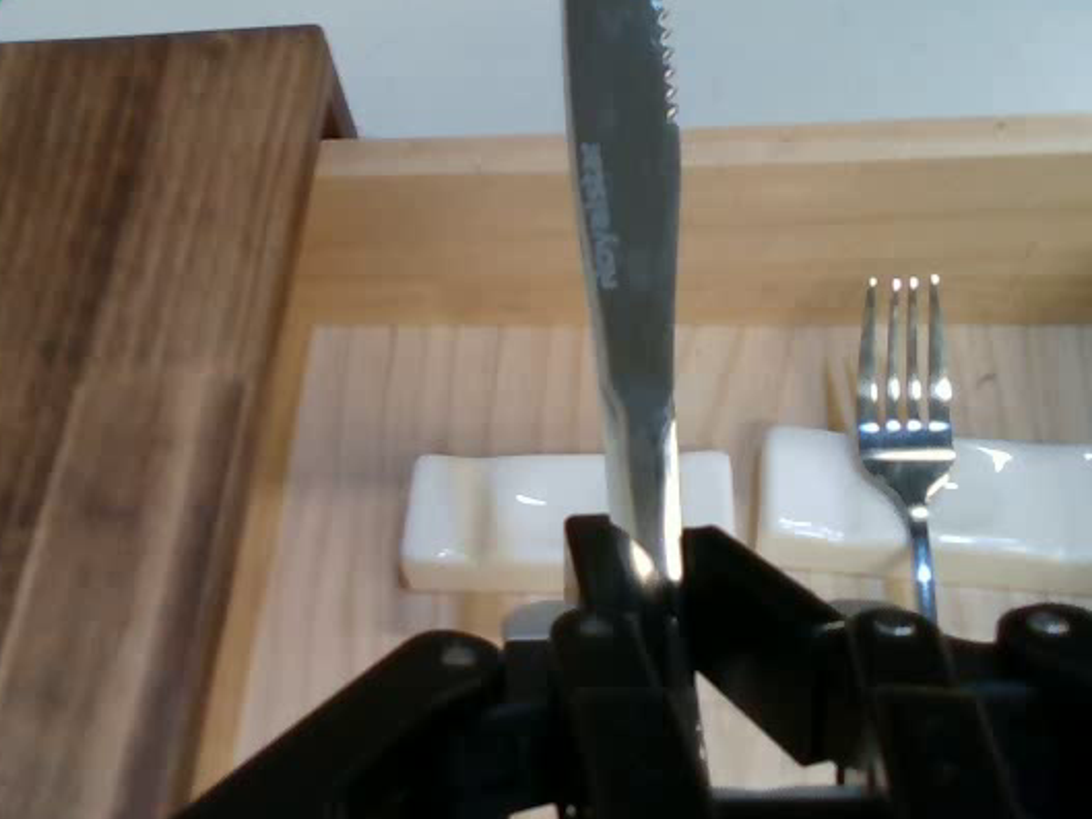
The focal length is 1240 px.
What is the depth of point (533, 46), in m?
0.567
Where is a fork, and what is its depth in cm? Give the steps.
Pixel: (907, 450)
Edges: (896, 279), (914, 594)
Size in the image = √((914 − 896)² + (594 − 279)²) = 316 px
Physical size ≈ 9.9 cm
Depth = focal length × physical size ÷ size in the image = 1240 × 9.9 ÷ 316 = 38.8 cm
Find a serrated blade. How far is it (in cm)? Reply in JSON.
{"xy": [618, 58], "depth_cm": 15.5}
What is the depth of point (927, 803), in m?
0.097
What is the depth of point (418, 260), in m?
0.431
